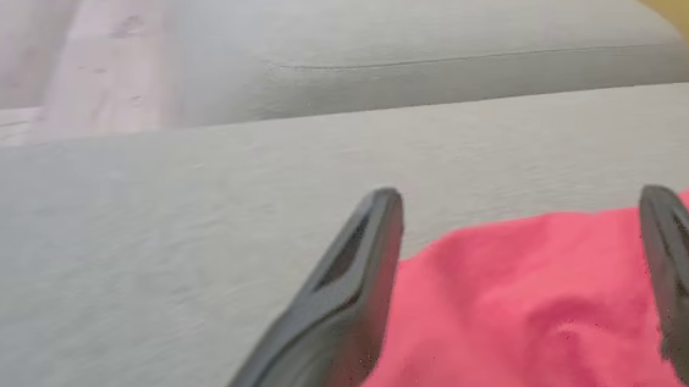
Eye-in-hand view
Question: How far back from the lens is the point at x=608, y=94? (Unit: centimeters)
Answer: I'd say 41.5 cm.

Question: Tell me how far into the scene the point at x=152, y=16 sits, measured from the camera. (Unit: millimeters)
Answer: Around 1529 mm.

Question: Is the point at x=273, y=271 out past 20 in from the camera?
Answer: no

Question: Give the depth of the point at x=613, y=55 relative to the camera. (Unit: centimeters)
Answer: 61.3 cm from the camera.

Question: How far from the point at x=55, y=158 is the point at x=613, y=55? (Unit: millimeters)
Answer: The distance is about 528 mm.

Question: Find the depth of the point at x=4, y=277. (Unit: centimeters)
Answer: 26.0 cm or so.

